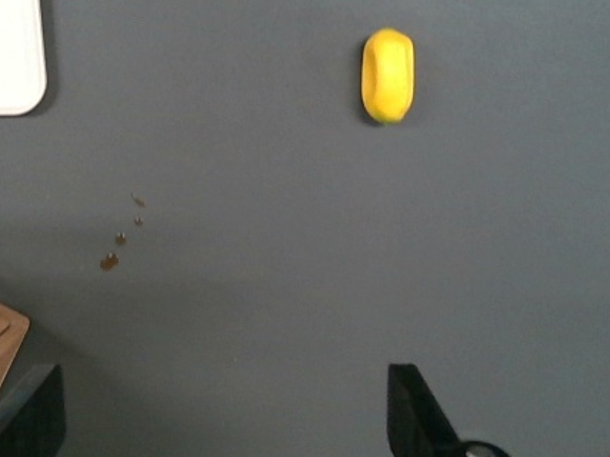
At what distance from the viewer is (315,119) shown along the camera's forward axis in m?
0.53

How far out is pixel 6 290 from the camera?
56.0 cm

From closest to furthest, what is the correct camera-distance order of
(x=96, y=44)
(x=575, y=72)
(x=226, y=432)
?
(x=96, y=44) → (x=575, y=72) → (x=226, y=432)

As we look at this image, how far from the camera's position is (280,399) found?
2.015 ft

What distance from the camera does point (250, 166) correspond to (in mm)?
539

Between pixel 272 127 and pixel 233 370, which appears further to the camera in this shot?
pixel 233 370

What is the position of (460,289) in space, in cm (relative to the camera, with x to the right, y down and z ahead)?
(15.9, 6.2, 59.1)

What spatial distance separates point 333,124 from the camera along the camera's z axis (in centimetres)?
53.3

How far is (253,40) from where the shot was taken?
1.658 ft

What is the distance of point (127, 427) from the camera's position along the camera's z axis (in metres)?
0.61

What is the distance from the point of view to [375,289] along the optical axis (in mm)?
584

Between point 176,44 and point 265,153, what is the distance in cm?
13.4

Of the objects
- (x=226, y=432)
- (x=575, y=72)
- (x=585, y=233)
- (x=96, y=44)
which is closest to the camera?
(x=96, y=44)

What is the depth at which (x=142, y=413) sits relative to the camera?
609 millimetres

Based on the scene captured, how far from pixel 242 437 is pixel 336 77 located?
0.40m

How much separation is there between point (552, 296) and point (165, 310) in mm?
403

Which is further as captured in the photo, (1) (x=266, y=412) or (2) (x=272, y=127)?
(1) (x=266, y=412)

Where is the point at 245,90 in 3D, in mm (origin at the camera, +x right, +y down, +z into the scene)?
(-58, -132, 518)

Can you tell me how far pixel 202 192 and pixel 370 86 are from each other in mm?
192

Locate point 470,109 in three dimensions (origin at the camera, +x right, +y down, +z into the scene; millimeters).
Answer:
(158, -116, 538)

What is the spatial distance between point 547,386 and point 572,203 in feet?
0.67

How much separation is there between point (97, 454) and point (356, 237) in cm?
38.1

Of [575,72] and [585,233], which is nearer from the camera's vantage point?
[575,72]
